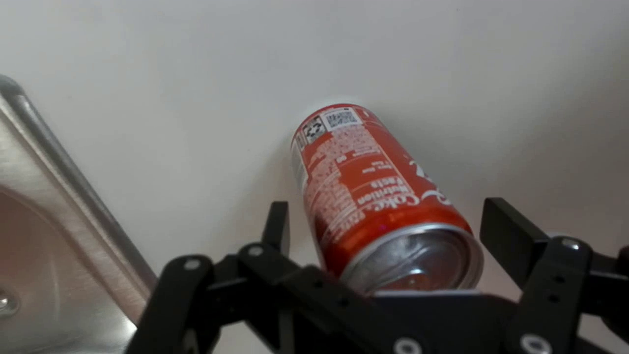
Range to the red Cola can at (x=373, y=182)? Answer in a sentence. Seen from the camera, the red Cola can at (x=373, y=182) lies at a depth of 13.2 centimetres.
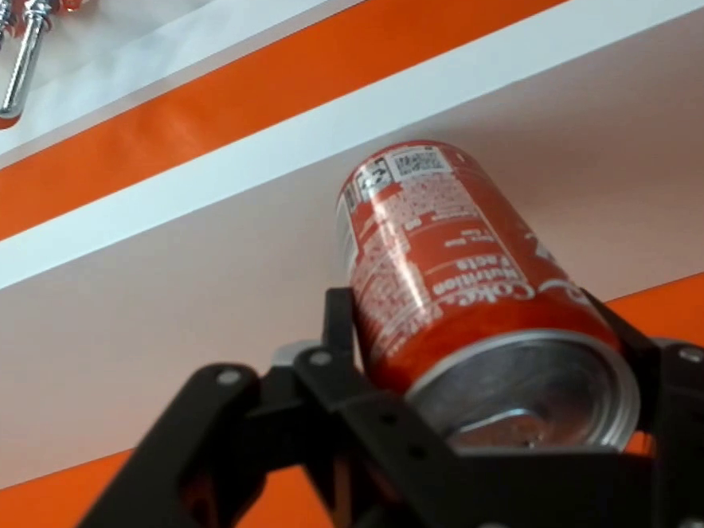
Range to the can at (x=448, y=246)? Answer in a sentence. Seen from the camera, the can at (x=448, y=246) lies at a depth of 13.5 centimetres.
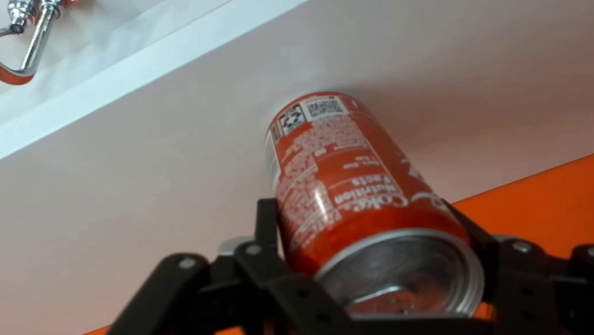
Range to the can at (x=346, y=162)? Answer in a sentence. Seen from the camera, the can at (x=346, y=162) lies at a depth of 13.8 centimetres.
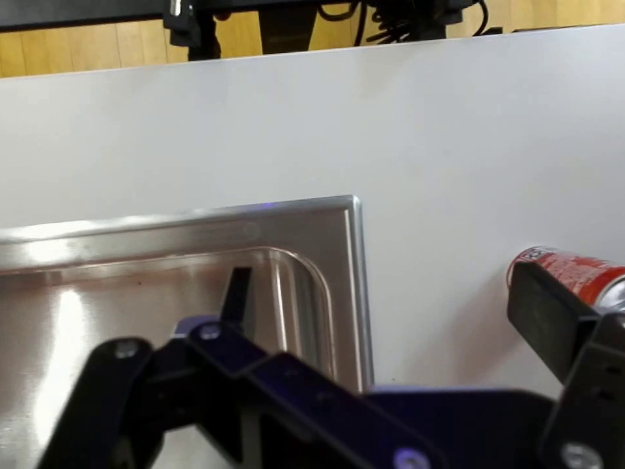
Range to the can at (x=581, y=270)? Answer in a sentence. Seen from the camera, the can at (x=581, y=270) lies at a depth of 31.2 centimetres.
